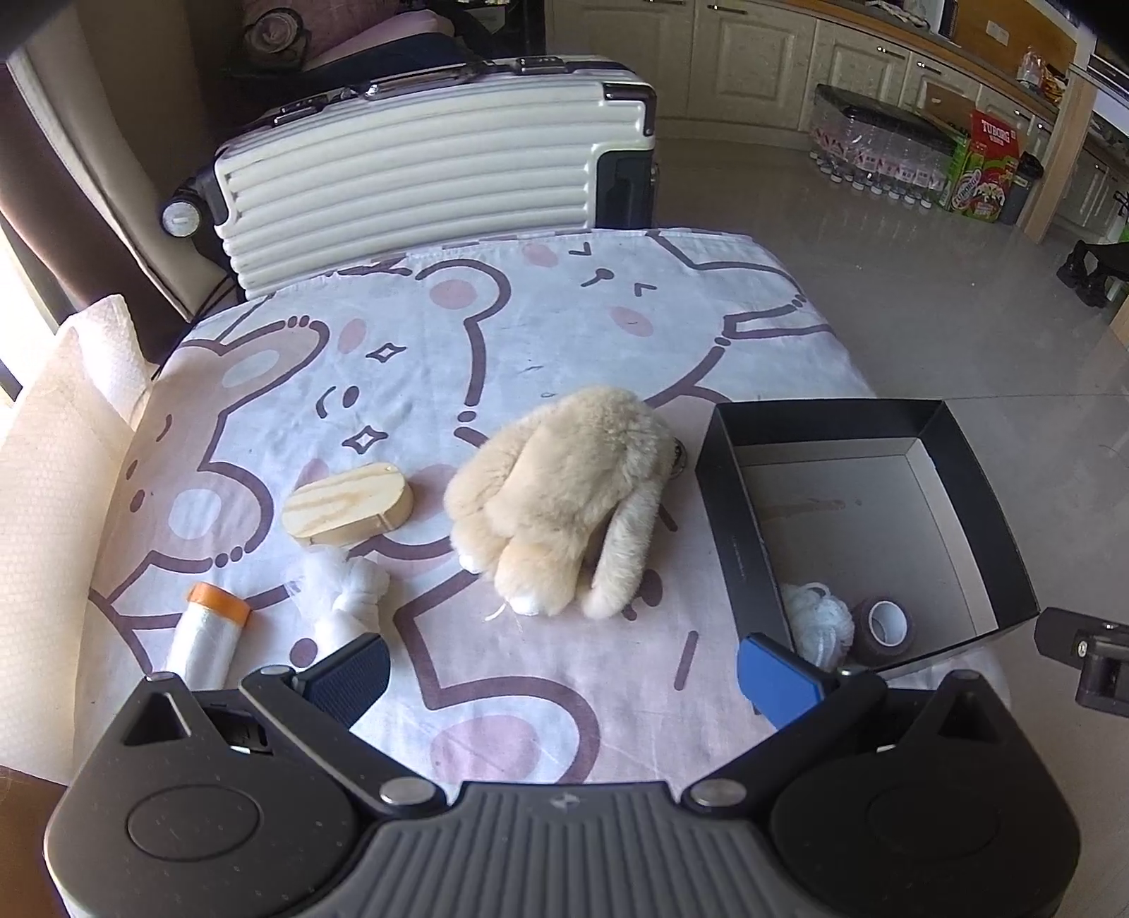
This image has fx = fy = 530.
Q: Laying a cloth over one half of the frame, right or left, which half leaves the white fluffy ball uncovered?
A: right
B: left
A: B
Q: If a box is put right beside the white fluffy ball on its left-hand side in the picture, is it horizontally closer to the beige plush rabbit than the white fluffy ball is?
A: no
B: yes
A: B
